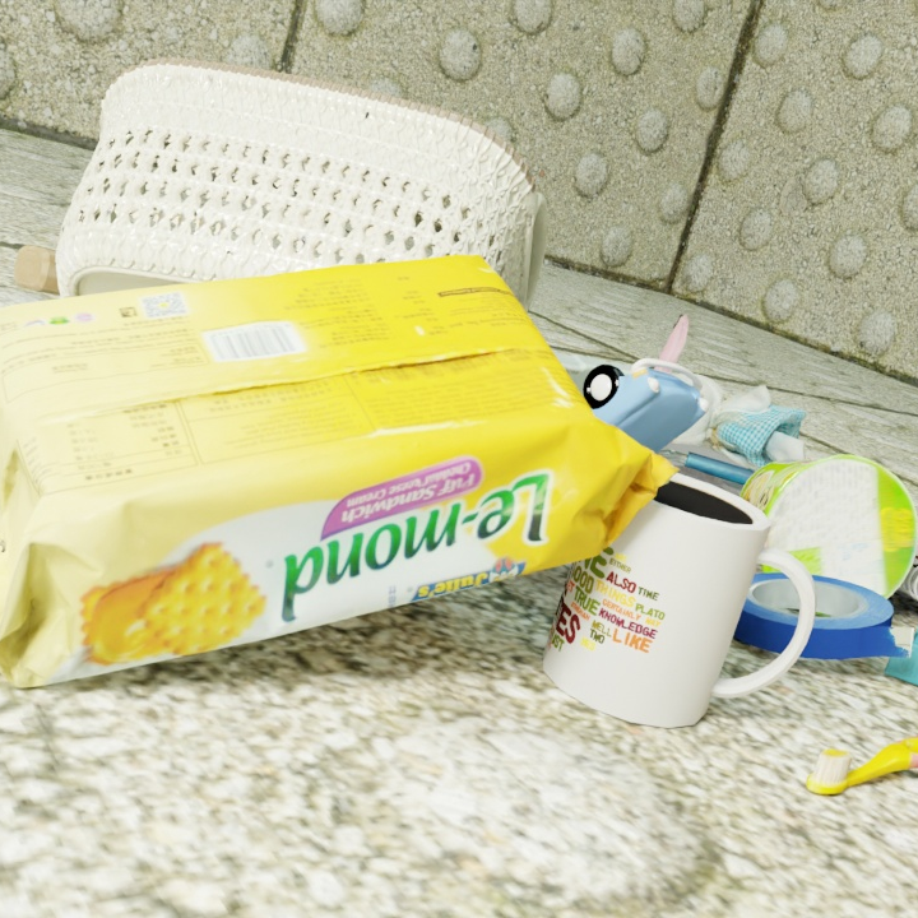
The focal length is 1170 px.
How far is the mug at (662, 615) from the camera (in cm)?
49.9
